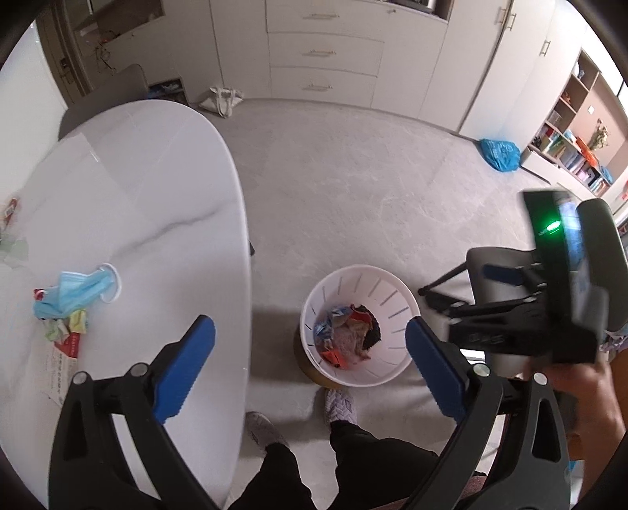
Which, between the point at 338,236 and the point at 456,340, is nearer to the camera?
the point at 456,340

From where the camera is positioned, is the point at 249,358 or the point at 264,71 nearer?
the point at 249,358

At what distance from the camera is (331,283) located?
53.9 cm

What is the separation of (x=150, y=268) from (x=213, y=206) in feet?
0.391

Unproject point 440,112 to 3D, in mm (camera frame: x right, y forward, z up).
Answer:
(1046, 1477, 1138)

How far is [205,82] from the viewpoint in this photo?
4.937 feet

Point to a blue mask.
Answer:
(79, 290)

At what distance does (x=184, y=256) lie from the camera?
0.272m

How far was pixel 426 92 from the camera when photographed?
135.8cm

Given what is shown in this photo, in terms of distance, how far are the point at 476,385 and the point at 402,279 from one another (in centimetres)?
107.6

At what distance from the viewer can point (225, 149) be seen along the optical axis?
1.165 feet

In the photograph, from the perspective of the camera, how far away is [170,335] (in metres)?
0.230

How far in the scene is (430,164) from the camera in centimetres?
142.6

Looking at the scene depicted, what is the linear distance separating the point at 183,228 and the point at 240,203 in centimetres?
8.4

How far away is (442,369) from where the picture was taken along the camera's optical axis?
76 millimetres

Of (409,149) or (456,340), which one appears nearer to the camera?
(456,340)

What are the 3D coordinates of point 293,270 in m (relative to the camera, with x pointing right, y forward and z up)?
(-0.070, 1.075, -0.067)

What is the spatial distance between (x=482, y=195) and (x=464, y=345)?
1717mm
